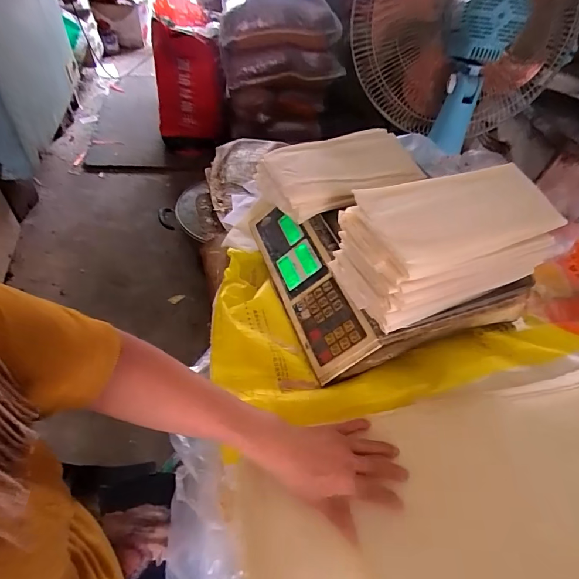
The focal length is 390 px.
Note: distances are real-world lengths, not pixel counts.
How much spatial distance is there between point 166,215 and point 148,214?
1.208 feet

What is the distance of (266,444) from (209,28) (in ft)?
5.465

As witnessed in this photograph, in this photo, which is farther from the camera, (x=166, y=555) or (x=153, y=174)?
(x=153, y=174)

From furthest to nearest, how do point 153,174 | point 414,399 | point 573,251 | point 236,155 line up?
point 153,174, point 236,155, point 573,251, point 414,399

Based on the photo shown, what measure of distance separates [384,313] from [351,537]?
23.4cm

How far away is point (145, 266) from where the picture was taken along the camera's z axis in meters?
1.303

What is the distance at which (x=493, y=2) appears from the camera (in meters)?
0.585

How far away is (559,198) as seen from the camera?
77.3 centimetres

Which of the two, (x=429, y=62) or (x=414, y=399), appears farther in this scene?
(x=429, y=62)

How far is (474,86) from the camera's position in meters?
0.683

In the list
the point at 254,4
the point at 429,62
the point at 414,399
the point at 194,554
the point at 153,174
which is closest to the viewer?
the point at 194,554

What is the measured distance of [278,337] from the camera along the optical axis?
0.560 m

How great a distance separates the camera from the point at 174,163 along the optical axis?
1738mm

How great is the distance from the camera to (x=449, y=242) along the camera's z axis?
40.5 cm

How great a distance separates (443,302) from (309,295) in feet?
0.599

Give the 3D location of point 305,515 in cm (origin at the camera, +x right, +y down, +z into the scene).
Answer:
(1.6, 23.4, 40.1)

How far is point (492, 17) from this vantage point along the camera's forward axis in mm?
592

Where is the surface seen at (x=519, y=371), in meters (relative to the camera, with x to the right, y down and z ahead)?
(0.317, 0.113, 0.533)

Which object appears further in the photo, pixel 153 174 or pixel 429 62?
pixel 153 174

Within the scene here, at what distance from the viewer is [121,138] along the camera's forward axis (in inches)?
69.82

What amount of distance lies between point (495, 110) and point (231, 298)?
0.684 metres

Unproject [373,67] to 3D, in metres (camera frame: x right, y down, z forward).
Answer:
(0.184, -0.489, 0.853)

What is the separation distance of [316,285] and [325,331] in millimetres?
72
